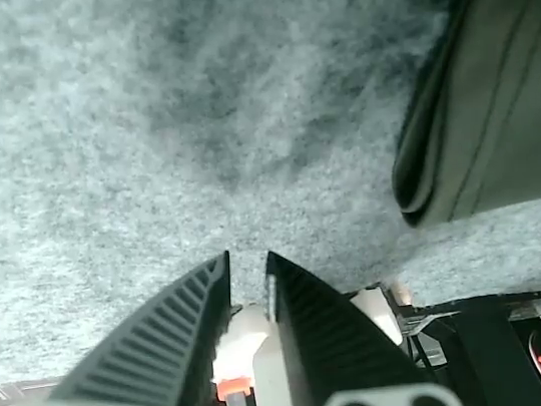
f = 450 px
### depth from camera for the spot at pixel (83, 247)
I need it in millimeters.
About 147 millimeters

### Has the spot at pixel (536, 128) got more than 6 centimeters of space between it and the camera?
Yes

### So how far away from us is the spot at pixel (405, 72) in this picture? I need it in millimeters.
About 111 millimeters

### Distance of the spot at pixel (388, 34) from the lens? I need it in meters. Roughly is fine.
About 0.10 meters

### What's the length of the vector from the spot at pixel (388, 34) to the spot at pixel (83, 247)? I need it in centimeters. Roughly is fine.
About 11 centimeters

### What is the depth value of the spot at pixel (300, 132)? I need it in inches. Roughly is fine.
About 5 inches

